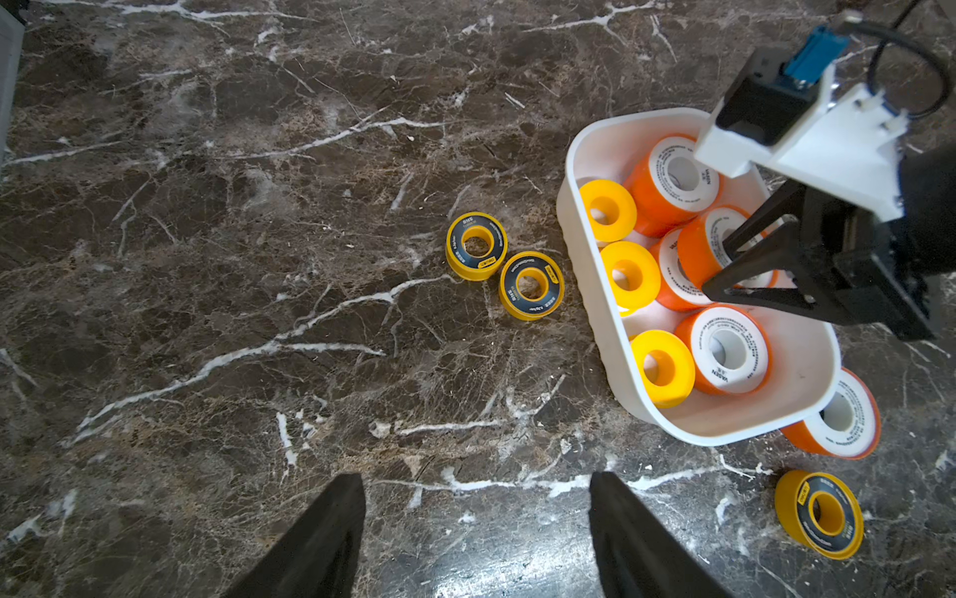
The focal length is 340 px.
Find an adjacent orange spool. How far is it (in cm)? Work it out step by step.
Position in the image: (672, 185)
Opposite edges: (646, 157), (688, 220)
Apparent size = √((688 - 646)² + (220 - 157)²) = 76 px
Real size ≈ 6.2 cm
Distance = focal length × real size / apparent size = 340 × 6.2 / 76 = 27.7 cm
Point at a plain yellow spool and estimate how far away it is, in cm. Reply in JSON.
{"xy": [658, 345], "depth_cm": 27.4}
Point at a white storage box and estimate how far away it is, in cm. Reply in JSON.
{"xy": [708, 420], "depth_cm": 25.4}
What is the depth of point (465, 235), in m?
0.30
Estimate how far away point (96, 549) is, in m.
0.23
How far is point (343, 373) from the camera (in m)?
0.28
